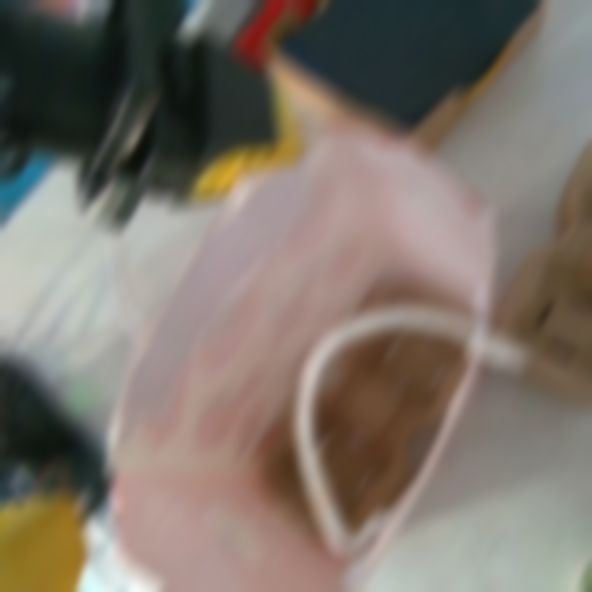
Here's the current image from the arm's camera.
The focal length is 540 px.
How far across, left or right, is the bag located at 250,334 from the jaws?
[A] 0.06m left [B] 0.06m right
A
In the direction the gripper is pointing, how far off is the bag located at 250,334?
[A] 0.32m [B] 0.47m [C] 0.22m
C
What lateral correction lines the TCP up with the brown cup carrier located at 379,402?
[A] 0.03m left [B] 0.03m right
B
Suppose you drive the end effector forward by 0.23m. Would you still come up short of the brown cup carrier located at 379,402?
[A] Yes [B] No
A
